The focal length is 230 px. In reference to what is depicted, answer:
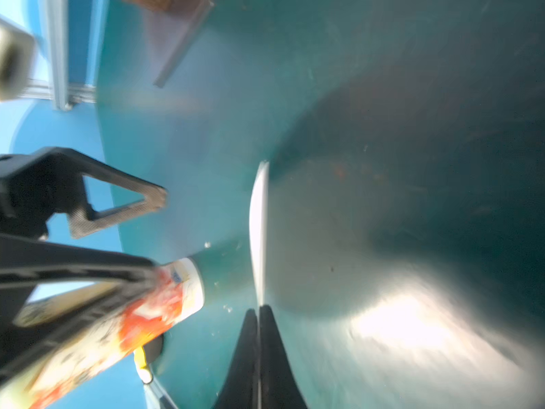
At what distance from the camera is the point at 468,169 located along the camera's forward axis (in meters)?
0.090

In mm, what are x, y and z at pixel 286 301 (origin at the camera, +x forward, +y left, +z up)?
(164, -9, -63)

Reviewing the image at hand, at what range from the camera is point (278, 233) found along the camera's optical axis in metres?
0.160

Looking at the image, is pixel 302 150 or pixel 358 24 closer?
pixel 358 24

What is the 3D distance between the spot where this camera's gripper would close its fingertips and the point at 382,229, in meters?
0.073

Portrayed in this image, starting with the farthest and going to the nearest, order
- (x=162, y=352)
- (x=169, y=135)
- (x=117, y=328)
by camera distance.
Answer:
(x=162, y=352)
(x=169, y=135)
(x=117, y=328)

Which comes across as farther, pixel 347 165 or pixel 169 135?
pixel 169 135

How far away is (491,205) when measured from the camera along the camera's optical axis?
87 millimetres

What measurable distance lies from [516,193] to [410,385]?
89 millimetres

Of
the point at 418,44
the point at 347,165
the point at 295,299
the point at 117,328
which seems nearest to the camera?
the point at 418,44

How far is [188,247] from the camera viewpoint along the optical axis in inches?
10.65

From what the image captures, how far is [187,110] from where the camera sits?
0.228m

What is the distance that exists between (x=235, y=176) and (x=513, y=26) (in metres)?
0.155

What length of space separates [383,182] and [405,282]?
0.141 feet

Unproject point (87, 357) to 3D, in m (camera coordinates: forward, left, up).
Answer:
(0.174, 0.151, -0.116)

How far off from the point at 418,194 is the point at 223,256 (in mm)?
163

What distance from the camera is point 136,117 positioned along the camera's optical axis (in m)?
0.351

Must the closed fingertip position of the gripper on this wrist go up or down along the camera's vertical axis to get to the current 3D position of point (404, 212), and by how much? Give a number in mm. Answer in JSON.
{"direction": "up", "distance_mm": 46}

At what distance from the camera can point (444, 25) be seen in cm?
8.9

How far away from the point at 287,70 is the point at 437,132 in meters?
0.086

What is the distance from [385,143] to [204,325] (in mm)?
261

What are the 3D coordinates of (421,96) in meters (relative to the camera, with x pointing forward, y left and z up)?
(0.096, -0.059, 0.040)

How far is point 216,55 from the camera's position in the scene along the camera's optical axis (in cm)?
18.4

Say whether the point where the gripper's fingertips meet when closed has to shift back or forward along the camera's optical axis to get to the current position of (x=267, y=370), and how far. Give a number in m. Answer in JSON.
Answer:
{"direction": "back", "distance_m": 0.026}

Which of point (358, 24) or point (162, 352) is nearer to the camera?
point (358, 24)

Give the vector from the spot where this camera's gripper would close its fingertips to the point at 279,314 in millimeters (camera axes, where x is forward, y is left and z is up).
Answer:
(75, -13, -26)

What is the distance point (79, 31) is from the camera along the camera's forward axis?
0.442 meters
